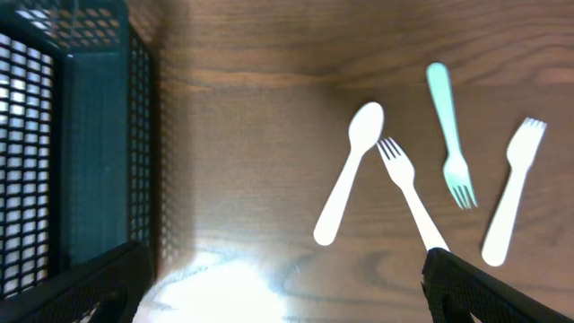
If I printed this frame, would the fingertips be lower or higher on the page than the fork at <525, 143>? lower
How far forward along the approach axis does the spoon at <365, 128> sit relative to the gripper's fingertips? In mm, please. approximately 233 mm
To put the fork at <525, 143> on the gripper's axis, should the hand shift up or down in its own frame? down
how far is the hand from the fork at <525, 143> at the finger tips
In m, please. approximately 0.345 m
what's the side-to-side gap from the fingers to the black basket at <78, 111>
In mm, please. 228 mm to the left
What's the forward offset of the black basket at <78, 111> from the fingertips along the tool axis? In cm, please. approximately 23.7 cm
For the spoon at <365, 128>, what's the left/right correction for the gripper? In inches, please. 3.4 in to the right
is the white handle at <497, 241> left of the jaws nope
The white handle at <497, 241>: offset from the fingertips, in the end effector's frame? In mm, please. 225 mm to the right; 135 mm down; 173 mm forward
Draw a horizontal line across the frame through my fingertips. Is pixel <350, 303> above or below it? below
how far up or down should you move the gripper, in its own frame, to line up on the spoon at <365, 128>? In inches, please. 1.2 in down
